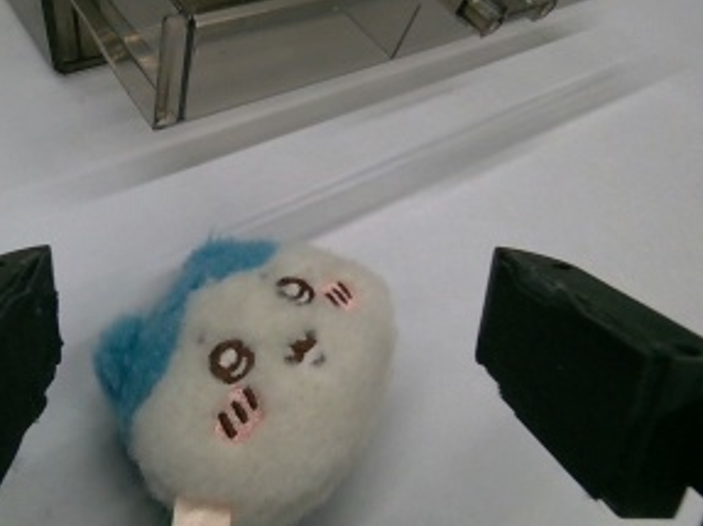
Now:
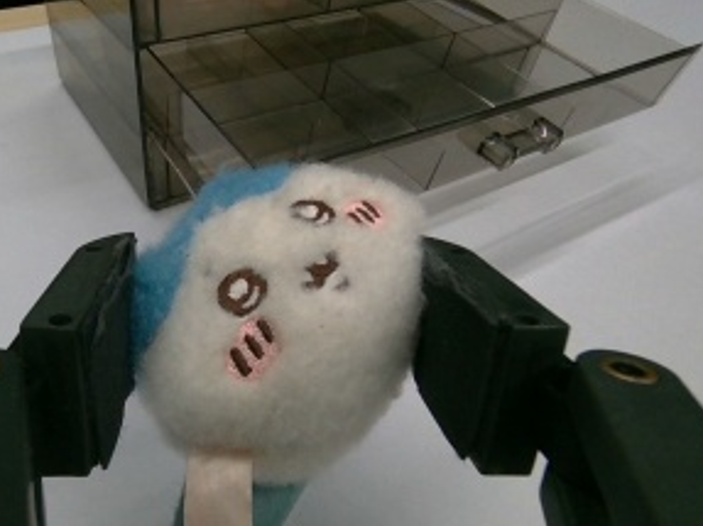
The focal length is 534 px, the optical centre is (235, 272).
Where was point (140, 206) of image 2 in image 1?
[44, 69]
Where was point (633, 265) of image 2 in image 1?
[606, 162]
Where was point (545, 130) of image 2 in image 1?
out of view
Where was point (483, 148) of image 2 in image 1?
[465, 6]
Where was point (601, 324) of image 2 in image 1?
[569, 226]
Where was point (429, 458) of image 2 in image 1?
hidden
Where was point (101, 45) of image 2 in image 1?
out of view
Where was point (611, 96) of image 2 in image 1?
out of view
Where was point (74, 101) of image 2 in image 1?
out of view
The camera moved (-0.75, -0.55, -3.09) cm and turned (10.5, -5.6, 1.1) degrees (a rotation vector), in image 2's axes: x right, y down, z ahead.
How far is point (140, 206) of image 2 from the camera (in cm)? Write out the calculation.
In image 1: (44, 69)
Lens distortion: small
Corrected for the turn = (44, 69) rotated by (-10.5, 5.6, -1.1) degrees = (106, 182)
Shift in x = 106 - 140 = -34 px
Pixels from centre = 106 - 235 = -129 px
Depth = (focal length · move right - pixels from centre · move ahead) / shift = (534 · (-0.75) - (-129) · (-3.09)) / (-34) = (-400.5 - 398.61) / (-34) = -799.11 / (-34) = 23.5 cm
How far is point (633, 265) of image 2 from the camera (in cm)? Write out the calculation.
In image 1: (606, 162)
Lens distortion: small
Corrected for the turn = (606, 162) rotated by (-10.5, 5.6, -1.1) degrees = (678, 249)
Shift in x = 678 - 633 = 45 px
Pixels from centre = 678 - 235 = 443 px
Depth = (focal length · move right - pixels from centre · move ahead) / shift = (534 · (-0.75) - 443 · (-3.09)) / 45 = (-400.5 - (-1368.87)) / 45 = 968.37 / 45 = 21.5 cm
